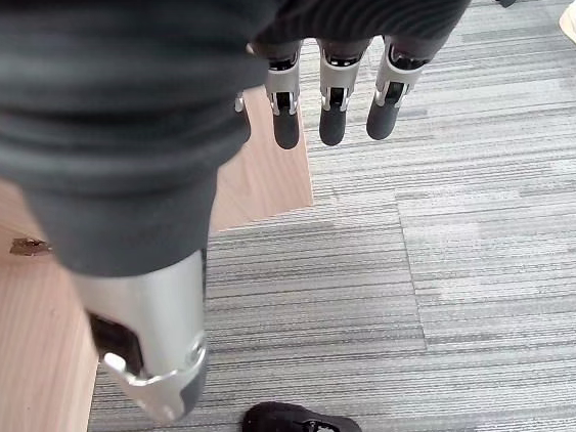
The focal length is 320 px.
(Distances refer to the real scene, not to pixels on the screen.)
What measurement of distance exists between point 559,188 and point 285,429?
0.611 meters

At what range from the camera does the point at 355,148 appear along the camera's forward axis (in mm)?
662

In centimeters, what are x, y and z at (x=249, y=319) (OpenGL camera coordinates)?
(-6.5, -17.3, -52.6)

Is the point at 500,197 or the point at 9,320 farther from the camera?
the point at 500,197

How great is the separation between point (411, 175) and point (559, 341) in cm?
34.1

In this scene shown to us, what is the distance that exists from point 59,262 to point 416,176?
2.097ft

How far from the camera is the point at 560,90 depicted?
27.49 inches

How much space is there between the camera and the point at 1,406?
1.307ft

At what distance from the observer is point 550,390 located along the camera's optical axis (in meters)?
0.471

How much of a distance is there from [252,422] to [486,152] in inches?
24.67

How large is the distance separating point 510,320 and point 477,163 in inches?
11.28

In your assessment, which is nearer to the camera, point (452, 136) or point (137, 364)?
point (137, 364)

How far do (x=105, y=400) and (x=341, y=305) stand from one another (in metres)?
0.399

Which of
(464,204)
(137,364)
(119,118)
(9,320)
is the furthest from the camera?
(464,204)

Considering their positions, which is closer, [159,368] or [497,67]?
[159,368]

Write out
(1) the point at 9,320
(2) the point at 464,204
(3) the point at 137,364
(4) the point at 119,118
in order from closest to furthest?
1. (4) the point at 119,118
2. (3) the point at 137,364
3. (1) the point at 9,320
4. (2) the point at 464,204

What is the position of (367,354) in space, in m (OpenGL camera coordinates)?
(0.123, -0.215, -0.499)

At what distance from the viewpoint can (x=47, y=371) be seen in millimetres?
422

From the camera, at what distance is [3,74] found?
0.137 ft

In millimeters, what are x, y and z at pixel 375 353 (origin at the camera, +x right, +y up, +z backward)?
(135, -213, -499)

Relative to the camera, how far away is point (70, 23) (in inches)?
1.58

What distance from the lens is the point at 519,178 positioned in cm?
61.4

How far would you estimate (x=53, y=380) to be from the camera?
0.419 metres
